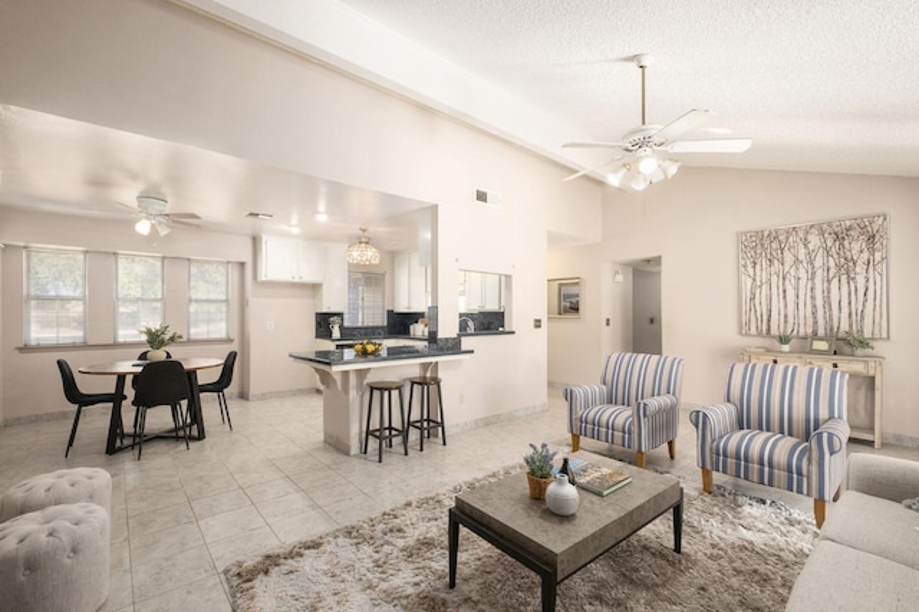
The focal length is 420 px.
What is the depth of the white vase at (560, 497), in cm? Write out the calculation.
Endpoints: (562, 474), (562, 516)
True span ≈ 19.6 cm
Span in pixels = 516 − 474 = 42 px
Depth = focal length × true span ÷ span in pixels = 420 × 19.6 ÷ 42 = 196.0 cm
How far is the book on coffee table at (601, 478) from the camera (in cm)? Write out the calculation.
Endpoints: (572, 469), (629, 482)
True span ≈ 31.9 cm
Span in pixels = √((629 − 572)² + (482 − 469)²) = 58 px
Depth = focal length × true span ÷ span in pixels = 420 × 31.9 ÷ 58 = 231.0 cm
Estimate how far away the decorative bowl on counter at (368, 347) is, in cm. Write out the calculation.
Endpoints: (353, 348), (382, 348)
True span ≈ 29.6 cm
Span in pixels = 382 − 353 = 29 px
Depth = focal length × true span ÷ span in pixels = 420 × 29.6 ÷ 29 = 428.7 cm
